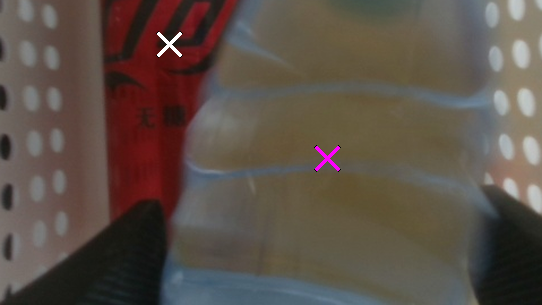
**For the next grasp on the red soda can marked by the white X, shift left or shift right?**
left

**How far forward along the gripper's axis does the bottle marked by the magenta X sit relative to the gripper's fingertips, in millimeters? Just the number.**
72

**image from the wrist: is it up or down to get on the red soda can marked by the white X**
up

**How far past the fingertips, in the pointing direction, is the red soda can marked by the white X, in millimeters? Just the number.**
80

